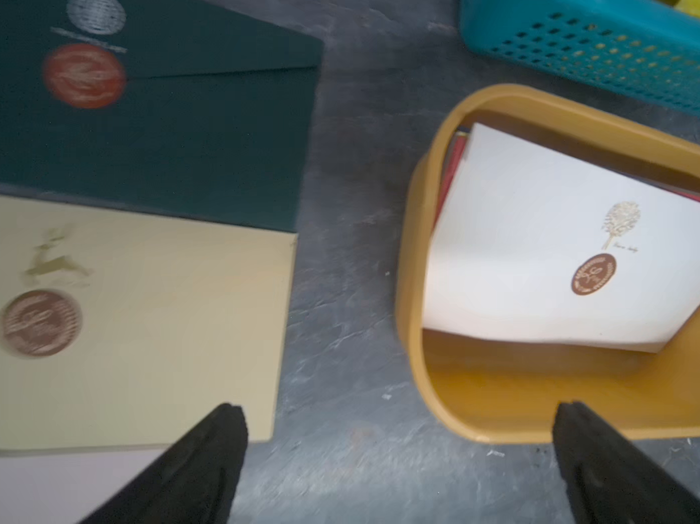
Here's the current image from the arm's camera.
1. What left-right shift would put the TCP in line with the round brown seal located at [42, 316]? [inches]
left: 6.6
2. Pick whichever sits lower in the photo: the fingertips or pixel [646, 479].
pixel [646, 479]
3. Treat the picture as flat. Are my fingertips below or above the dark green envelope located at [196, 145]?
below
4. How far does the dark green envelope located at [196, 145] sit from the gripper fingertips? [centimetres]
16.3
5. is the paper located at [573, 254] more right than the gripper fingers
yes
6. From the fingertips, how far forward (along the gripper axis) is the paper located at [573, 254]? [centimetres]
10.4
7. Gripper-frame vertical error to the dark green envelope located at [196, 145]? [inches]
up: 1.7
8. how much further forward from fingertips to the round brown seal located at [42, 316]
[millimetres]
61
